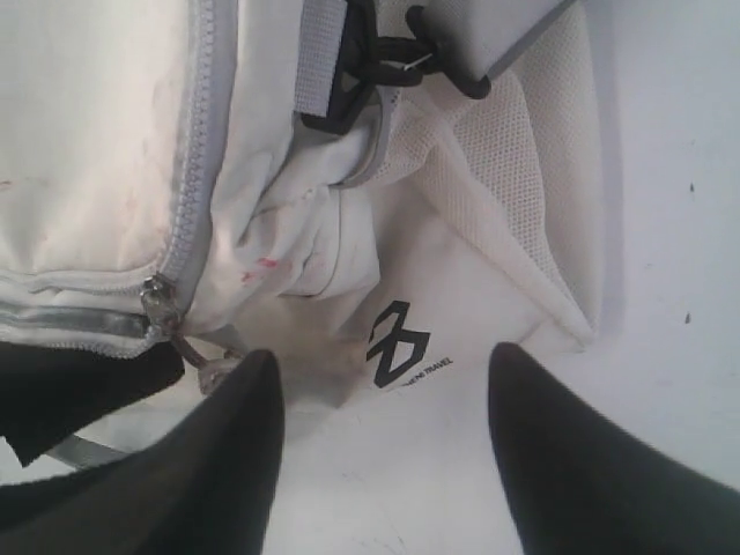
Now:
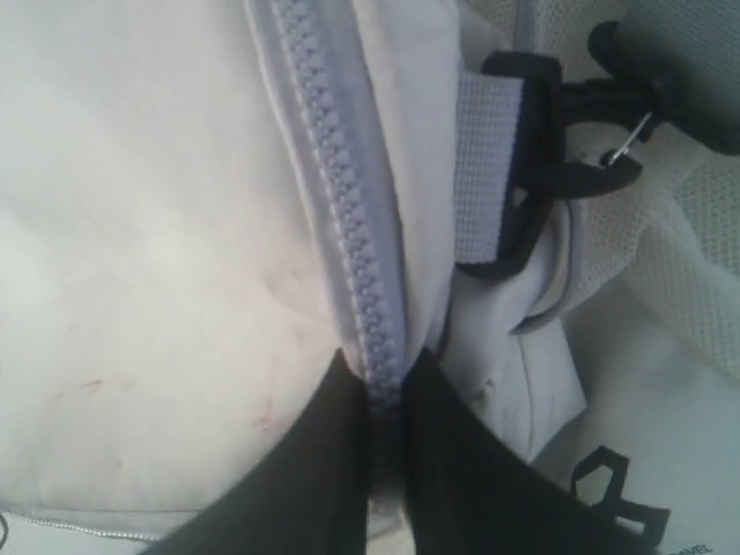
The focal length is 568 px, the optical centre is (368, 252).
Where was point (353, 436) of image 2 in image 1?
on the gripper
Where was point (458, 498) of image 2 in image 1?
on the gripper
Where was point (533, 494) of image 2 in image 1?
on the gripper
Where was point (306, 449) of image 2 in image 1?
on the gripper
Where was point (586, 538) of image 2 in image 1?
on the gripper
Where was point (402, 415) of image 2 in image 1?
on the gripper
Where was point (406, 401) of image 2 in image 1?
on the gripper
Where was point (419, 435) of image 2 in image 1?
on the gripper
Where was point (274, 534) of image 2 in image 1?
on the gripper
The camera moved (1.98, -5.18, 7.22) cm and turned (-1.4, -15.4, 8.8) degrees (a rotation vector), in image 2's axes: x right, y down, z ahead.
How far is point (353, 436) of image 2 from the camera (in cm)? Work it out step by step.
In image 1: it moves with the camera, so can't triangulate
Estimated depth: about 8.5 cm
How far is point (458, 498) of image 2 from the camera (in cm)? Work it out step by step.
In image 1: it moves with the camera, so can't triangulate
Estimated depth: about 6.6 cm
